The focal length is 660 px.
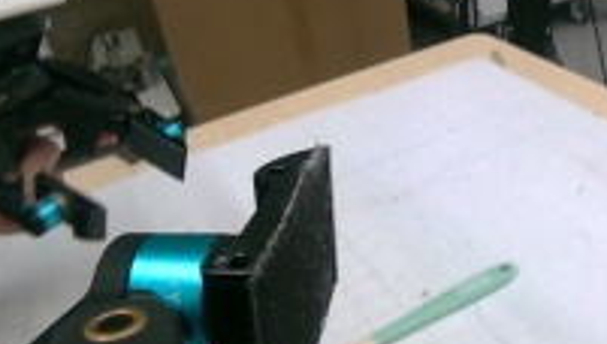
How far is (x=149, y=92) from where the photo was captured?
229.7 cm

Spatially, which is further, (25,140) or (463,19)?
(463,19)

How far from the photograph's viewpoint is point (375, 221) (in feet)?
1.641

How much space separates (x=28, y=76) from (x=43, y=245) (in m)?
0.212

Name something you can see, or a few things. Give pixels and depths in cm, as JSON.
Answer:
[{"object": "brush", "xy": [430, 312], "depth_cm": 40.4}]

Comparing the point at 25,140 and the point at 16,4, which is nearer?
the point at 16,4

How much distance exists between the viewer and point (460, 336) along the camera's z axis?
0.382 meters

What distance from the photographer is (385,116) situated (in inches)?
25.45

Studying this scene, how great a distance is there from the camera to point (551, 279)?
0.402 m

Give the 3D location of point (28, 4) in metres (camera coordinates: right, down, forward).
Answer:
(-0.141, -0.088, 0.379)

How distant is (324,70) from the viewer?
211.1 cm

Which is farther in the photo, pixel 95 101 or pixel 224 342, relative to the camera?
pixel 95 101

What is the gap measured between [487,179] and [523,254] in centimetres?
9.8

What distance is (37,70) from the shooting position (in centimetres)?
41.4

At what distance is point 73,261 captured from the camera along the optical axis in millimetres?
552

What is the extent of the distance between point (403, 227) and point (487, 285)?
9.3 centimetres

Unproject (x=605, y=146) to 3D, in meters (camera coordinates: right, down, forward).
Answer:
(0.252, -0.022, 0.515)

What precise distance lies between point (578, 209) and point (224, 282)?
43.5cm
